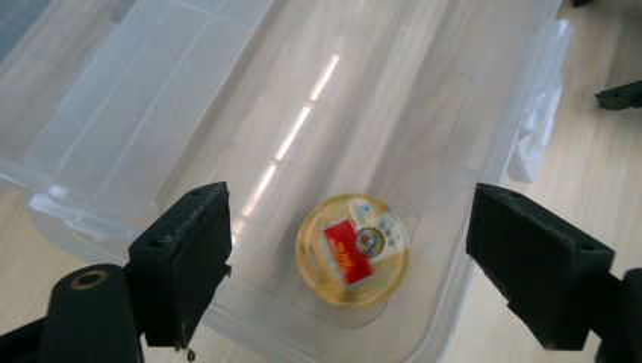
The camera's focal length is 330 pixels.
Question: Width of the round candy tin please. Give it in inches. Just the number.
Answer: 2.8

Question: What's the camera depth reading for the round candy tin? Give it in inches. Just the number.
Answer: 8.1

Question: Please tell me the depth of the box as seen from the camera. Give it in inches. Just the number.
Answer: 10.3

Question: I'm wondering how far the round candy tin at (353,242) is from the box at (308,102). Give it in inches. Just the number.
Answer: 4.8

